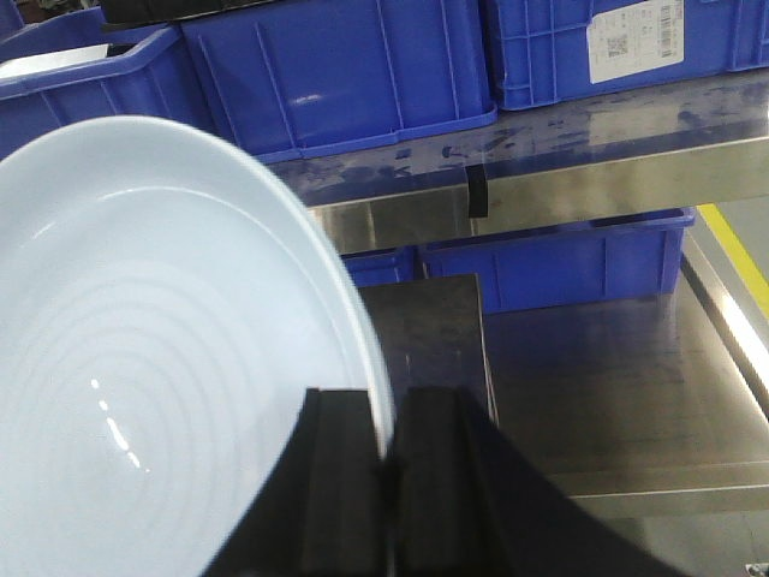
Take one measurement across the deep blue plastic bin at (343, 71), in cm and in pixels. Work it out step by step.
Real size ≈ 31.0 cm
Opposite edges: (207, 94), (481, 48)
Size in pixels = sqrt((481 - 207)^2 + (94 - 48)^2) = 278 px
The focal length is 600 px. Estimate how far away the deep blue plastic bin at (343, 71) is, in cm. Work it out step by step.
Distance = focal length * real size / size in pixels = 600 * 31.0 / 278 = 66.9 cm
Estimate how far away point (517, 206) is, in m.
0.558
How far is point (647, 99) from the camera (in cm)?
58.9
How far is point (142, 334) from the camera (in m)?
0.163
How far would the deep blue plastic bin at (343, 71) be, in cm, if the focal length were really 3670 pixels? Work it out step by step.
Distance = focal length * real size / size in pixels = 3670 * 31.0 / 278 = 409.2 cm
